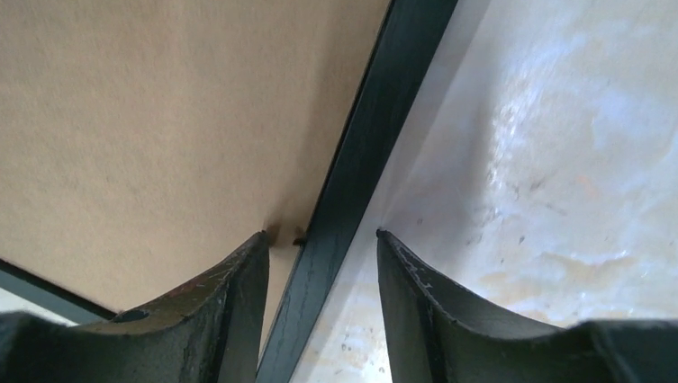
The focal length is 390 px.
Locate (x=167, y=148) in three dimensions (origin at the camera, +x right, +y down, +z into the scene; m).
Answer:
(-0.064, -0.016, 0.144)

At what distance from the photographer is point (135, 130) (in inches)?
5.66

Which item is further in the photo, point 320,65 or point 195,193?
point 195,193

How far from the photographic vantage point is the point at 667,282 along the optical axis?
0.133m

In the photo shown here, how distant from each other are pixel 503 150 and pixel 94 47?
14.3cm

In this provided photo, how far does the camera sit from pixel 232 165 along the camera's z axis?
0.463ft

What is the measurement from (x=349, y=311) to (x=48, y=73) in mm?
152

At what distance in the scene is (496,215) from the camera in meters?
0.137

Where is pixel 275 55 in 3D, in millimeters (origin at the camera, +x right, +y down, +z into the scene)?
(-20, -42, 120)

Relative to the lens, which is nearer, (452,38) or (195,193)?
(452,38)

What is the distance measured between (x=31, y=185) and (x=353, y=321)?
0.156m

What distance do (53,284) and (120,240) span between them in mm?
63

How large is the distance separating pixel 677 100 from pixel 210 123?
143 mm

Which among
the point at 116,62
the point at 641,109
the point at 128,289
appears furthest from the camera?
the point at 128,289

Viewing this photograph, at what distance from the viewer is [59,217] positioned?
175 mm

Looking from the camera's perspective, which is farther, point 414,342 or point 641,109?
point 641,109

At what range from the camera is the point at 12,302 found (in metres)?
0.233

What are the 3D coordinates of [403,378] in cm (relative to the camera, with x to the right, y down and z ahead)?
(1.6, 4.7, 9.8)

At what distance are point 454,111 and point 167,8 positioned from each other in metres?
0.097

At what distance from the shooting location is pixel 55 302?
0.198 metres

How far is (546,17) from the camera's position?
4.21 inches

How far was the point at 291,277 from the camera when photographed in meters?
0.156

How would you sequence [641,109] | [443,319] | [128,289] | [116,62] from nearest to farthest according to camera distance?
[443,319], [641,109], [116,62], [128,289]
